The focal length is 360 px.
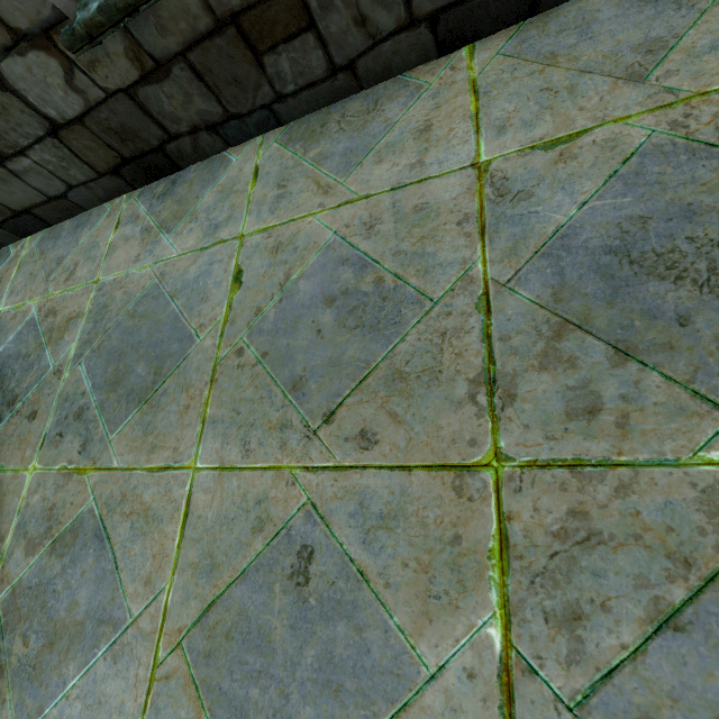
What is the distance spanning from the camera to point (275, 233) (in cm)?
185

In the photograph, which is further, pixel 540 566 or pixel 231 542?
pixel 231 542

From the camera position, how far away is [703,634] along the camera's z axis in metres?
0.82

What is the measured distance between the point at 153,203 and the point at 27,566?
2192 mm

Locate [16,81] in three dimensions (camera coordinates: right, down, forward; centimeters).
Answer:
(-182, -148, 191)

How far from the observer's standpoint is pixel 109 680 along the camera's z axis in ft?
4.56

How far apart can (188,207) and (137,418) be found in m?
1.33

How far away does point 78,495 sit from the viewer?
1.80 meters

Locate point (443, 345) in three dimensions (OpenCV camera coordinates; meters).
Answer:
(0.30, -0.05, 1.29)

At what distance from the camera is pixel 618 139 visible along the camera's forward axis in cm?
128

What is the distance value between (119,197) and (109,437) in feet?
6.12

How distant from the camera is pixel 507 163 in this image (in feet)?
4.71

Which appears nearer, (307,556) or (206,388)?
(307,556)

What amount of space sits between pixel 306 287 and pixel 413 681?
144 centimetres

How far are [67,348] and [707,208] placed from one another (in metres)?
3.16

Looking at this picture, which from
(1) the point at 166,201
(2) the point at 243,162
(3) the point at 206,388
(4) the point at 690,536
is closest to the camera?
(4) the point at 690,536

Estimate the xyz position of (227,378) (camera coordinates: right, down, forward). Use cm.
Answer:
(-61, 9, 166)

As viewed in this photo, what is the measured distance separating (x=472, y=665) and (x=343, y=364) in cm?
100

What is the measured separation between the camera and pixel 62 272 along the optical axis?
263cm

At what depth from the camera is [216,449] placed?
155 centimetres

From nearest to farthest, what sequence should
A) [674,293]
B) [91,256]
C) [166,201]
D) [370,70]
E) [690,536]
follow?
[690,536] < [674,293] < [370,70] < [166,201] < [91,256]

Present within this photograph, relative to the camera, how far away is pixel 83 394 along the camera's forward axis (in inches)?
80.7
